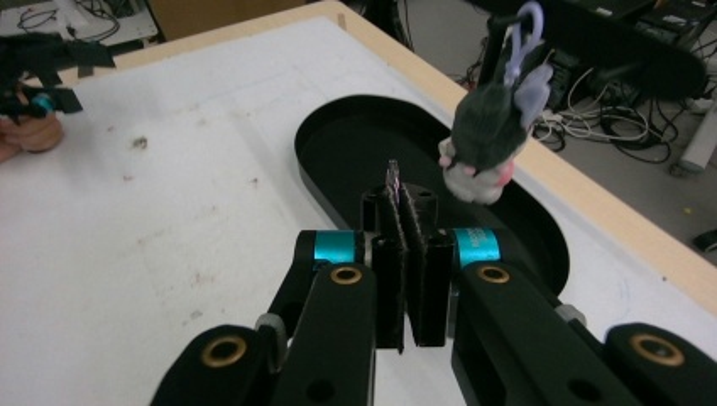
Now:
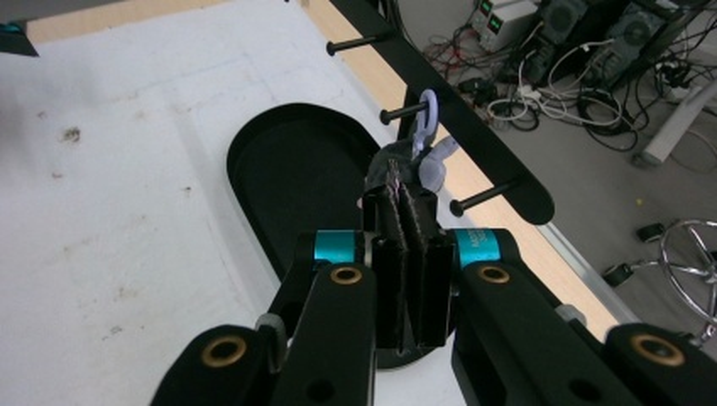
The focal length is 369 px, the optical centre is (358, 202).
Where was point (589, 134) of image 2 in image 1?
[619, 150]
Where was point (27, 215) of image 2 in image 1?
[102, 214]
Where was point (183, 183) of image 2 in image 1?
[250, 176]
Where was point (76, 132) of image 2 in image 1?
[144, 141]
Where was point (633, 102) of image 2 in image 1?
[657, 116]
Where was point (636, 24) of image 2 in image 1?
[648, 40]
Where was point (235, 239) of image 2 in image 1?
[309, 222]
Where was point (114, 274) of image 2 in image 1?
[189, 262]
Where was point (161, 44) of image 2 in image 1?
[216, 66]
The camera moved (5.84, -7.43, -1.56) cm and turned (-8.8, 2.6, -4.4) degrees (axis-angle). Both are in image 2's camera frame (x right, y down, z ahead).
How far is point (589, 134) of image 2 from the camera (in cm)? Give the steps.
Same point in image 1: (619, 150)
Lens distortion: small
With the camera's turn undone = (619, 150) rotated by (8.8, -2.6, 4.4) degrees = (607, 113)
Parallax in y = 113 − 134 = -21 px
Pixels from centre = 113 − 202 = -89 px
Depth = (focal length × move down − pixels from centre × move ahead) ÷ parallax = (369 × (-7.43) − (-89) × (-1.56)) ÷ (-21) = (-2741.67 − 138.84) ÷ (-21) = -2880.51 ÷ (-21) = 137.2 cm
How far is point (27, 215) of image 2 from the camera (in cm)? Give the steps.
Same point in image 1: (102, 214)
Lens distortion: small
With the camera's turn undone = (102, 214) rotated by (8.8, -2.6, 4.4) degrees = (75, 135)
Parallax in y = 135 − 215 = -80 px
Pixels from centre = 135 − 202 = -67 px
Depth = (focal length × move down − pixels from centre × move ahead) ÷ parallax = (369 × (-7.43) − (-67) × (-1.56)) ÷ (-80) = (-2741.67 − 104.52) ÷ (-80) = -2846.19 ÷ (-80) = 35.6 cm
